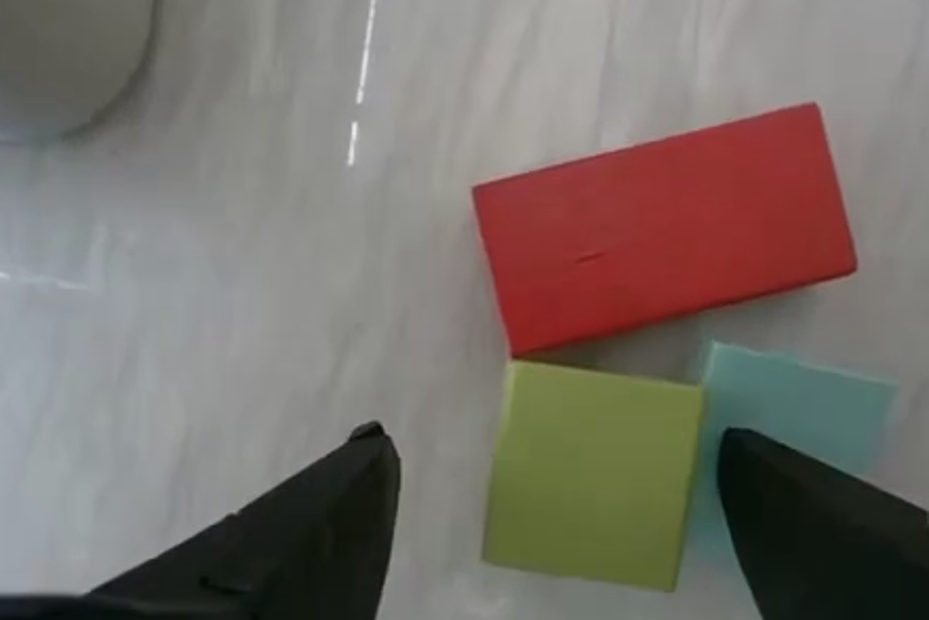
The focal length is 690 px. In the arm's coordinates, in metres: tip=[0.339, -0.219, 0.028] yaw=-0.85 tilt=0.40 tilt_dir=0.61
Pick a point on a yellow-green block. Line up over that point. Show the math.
Yellow-green block: at (590, 471)
Spot straight below the gripper: (564, 456)
Gap right in the picture ≈ 0.003 m
Gap up in the picture ≈ -0.001 m
Picture right, in the arm's axes = (cos(yaw), sin(yaw)) = (cos(-0.85), sin(-0.85)) = (0.660, -0.751)
Picture up, in the arm's axes = (-sin(yaw), cos(yaw)) = (0.751, 0.660)
Move = gap right · picture right + gap up · picture up = 0.003 · (0.660, -0.751) + (-0.001) · (0.751, 0.660) = (0.001, -0.003) m
Goal = tip + move = (0.339, -0.219) + (0.001, -0.003) = (0.340, -0.222) m
Length of the move = √(0.001² + (-0.003)²) = 0.003 m
Already lined up (within 0.02 m)? 0.003 < 0.02, so yes
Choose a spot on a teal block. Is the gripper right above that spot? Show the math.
Teal block: at (795, 408)
Spot straight below the gripper: (564, 456)
Gap right in the picture ≈ 0.038 m
Gap up in the picture ≈ 0.007 m
Picture right, in the arm's axes = (cos(yaw), sin(yaw)) = (cos(-0.85), sin(-0.85)) = (0.660, -0.751)
Picture up, in the arm's axes = (-sin(yaw), cos(yaw)) = (0.751, 0.660)
Move = gap right · picture right + gap up · picture up = 0.038 · (0.660, -0.751) + 0.007 · (0.751, 0.660) = (0.030, -0.024) m
Goal = tip + move = (0.339, -0.219) + (0.030, -0.024) = (0.369, -0.243) m
Length of the move = √(0.030² + (-0.024)²) = 0.038 m
Lined up (within 0.02 m)? 0.038 ≥ 0.02, so no
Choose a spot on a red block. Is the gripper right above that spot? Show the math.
Red block: at (666, 220)
Spot straight below the gripper: (564, 456)
Gap right in the picture ≈ 0.018 m
Gap up in the picture ≈ 0.039 m
Picture right, in the arm's axes = (cos(yaw), sin(yaw)) = (cos(-0.85), sin(-0.85)) = (0.660, -0.751)
Picture up, in the arm's axes = (-sin(yaw), cos(yaw)) = (0.751, 0.660)
Move = gap right · picture right + gap up · picture up = 0.018 · (0.660, -0.751) + 0.039 · (0.751, 0.660) = (0.041, 0.012) m
Goal = tip + move = (0.339, -0.219) + (0.041, 0.012) = (0.380, -0.207) m
Length of the move = √(0.041² + 0.012²) = 0.043 m
Lined up (within 0.02 m)? 0.043 ≥ 0.02, so no
